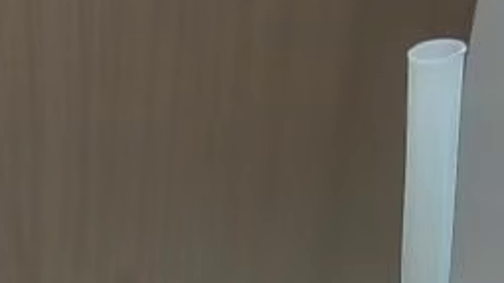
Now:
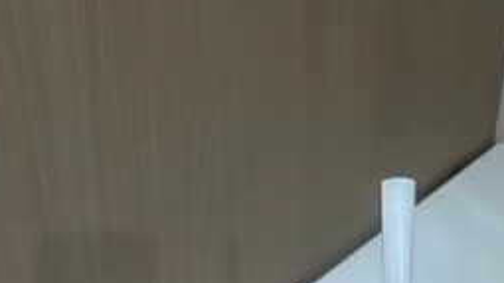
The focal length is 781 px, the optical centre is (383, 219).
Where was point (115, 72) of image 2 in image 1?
[99, 247]
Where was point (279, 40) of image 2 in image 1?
[236, 214]
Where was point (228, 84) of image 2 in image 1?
[190, 251]
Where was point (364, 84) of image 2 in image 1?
[306, 244]
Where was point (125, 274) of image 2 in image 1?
out of view
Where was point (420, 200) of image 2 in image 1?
out of view
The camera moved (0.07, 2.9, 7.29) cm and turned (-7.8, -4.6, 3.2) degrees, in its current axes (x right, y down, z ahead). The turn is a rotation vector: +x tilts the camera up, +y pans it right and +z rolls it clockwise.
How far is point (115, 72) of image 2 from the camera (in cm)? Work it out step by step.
In image 1: (99, 247)
Lens distortion: small
Without the rotation = (99, 247) rotated by (7.8, 4.6, -3.2) degrees = (166, 155)
Parallax in y = 155 - 72 = 83 px
Pixels from centre = 155 - 219 = -64 px
Depth = (focal length * move down - pixels from centre * move ahead) / parallax = (781 * 2.9 - (-64) * 7.29) / 83 = (2264.9 - (-466.56)) / 83 = 2731.46 / 83 = 32.9 cm
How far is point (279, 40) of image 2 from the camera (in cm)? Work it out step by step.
In image 1: (236, 214)
Lens distortion: small
Without the rotation = (236, 214) rotated by (7.8, 4.6, -3.2) degrees = (296, 114)
Parallax in y = 114 - 40 = 74 px
Pixels from centre = 114 - 219 = -105 px
Depth = (focal length * move down - pixels from centre * move ahead) / parallax = (781 * 2.9 - (-105) * 7.29) / 74 = (2264.9 - (-765.45)) / 74 = 3030.35 / 74 = 41.0 cm
